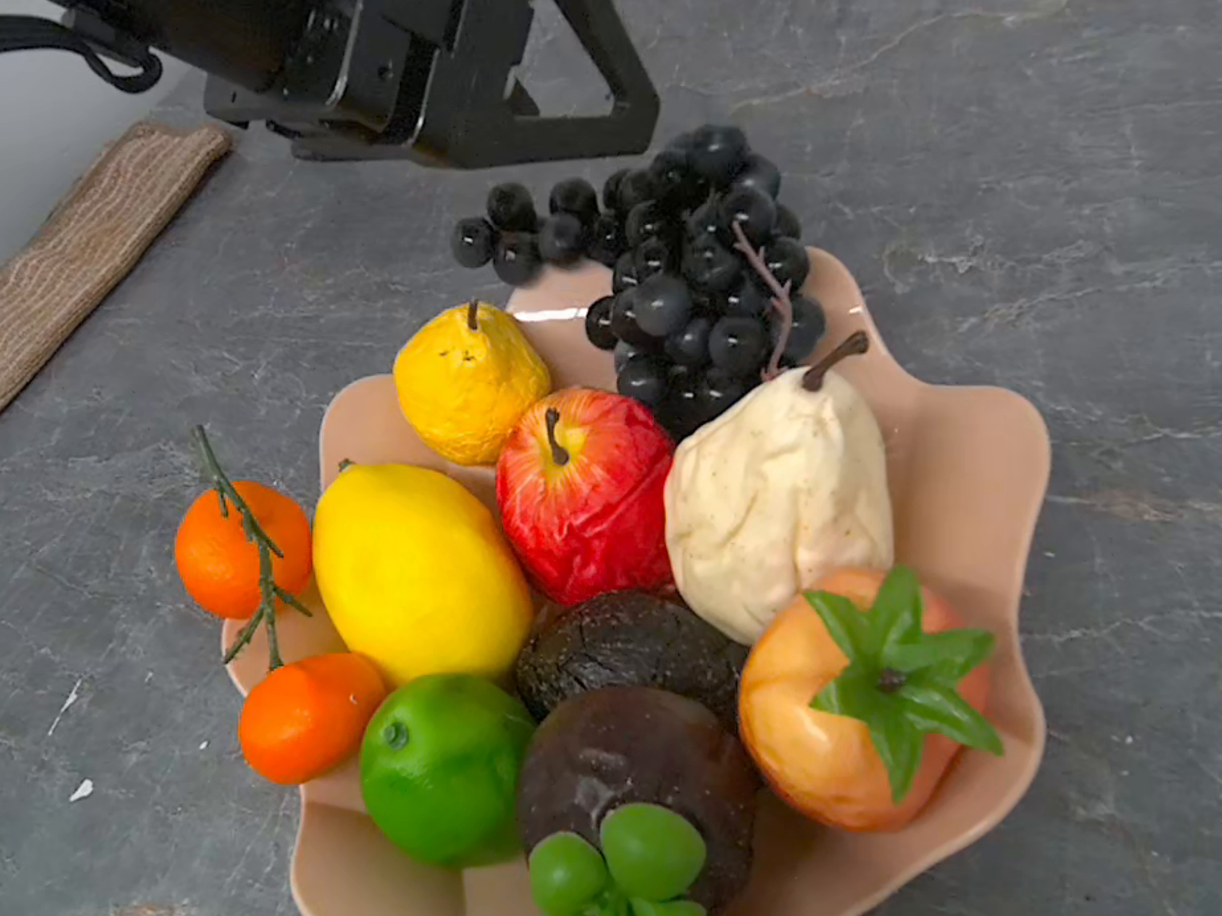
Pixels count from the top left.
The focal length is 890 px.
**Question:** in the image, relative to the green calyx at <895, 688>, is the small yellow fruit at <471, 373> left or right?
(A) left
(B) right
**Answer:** (A) left

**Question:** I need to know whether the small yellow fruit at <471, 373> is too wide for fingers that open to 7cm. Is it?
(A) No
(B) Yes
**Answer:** (A) No

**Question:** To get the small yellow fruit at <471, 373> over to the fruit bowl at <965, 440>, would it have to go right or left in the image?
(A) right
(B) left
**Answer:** (A) right

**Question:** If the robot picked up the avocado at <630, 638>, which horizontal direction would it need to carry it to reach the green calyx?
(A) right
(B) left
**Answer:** (A) right

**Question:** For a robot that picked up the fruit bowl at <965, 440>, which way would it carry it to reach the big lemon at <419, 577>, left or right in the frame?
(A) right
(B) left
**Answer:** (B) left

